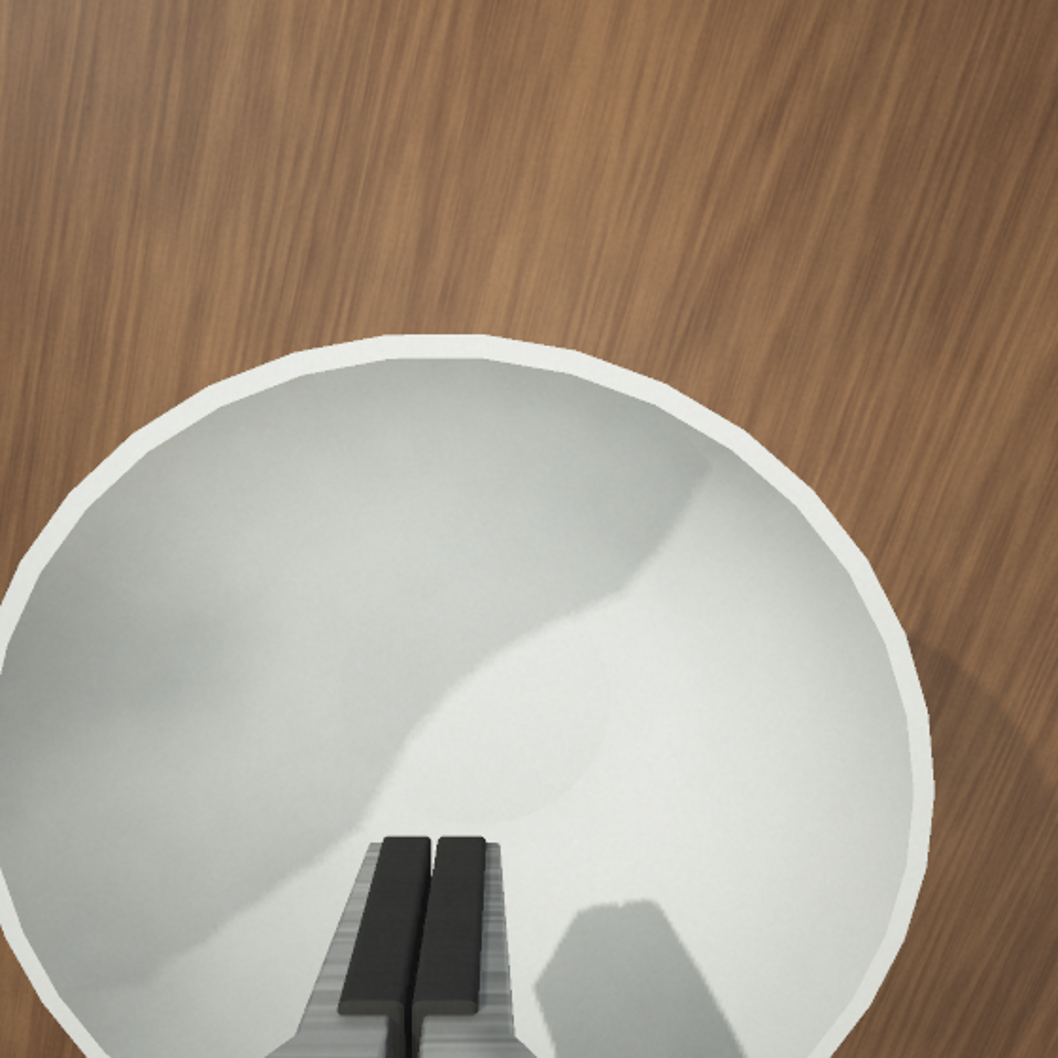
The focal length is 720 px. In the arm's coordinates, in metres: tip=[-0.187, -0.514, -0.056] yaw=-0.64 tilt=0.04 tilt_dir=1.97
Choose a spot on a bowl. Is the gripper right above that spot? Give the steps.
Bowl: at (458, 679)
Where the gripper would land: (461, 766)
Error right in the image ≈ 0.000 m
Error up in the image ≈ 0.020 m
Image right, in the arm's axes = (cos(yaw), sin(yaw)) = (cos(-0.64), sin(-0.64)) = (0.802, -0.597)
Image up, in the arm's axes = (-sin(yaw), cos(yaw)) = (0.597, 0.802)
Move = error right * image right + error up * image up = 0.000 * (0.802, -0.597) + 0.020 * (0.597, 0.802) = (0.012, 0.016) m
New position = tip + move = (-0.187, -0.514) + (0.012, 0.016) = (-0.175, -0.498) m
Length of the move = sqrt(0.012^2 + 0.016^2) = 0.02000 m
Lined up (within 0.02 m)? 0.02000 >= 0.02, so no
